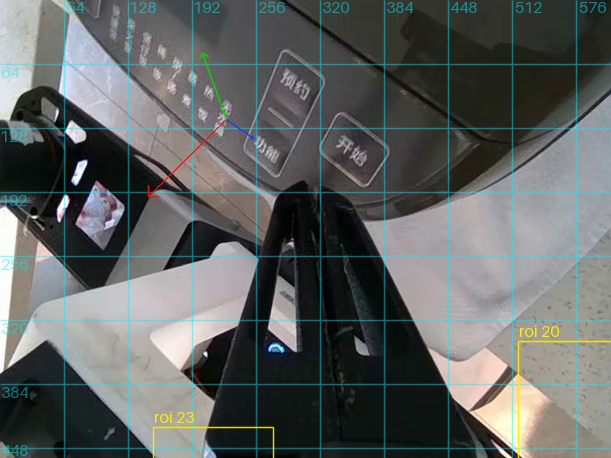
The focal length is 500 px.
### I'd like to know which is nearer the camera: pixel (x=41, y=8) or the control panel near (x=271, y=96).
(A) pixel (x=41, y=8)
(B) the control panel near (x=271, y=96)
B

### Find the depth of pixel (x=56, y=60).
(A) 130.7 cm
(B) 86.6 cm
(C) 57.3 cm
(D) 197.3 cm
C

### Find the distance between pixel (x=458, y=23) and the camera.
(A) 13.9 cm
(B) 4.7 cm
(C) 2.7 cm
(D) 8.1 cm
A

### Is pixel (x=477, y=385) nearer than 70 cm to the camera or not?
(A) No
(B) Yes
B

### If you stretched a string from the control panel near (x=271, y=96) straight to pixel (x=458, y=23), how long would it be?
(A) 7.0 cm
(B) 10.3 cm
A

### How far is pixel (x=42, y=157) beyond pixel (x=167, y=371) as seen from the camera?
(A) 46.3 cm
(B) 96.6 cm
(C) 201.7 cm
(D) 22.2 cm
D

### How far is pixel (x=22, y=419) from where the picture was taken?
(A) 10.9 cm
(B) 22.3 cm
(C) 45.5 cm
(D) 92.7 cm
B

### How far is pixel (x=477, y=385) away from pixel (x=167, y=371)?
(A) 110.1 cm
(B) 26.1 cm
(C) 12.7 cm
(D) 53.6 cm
B

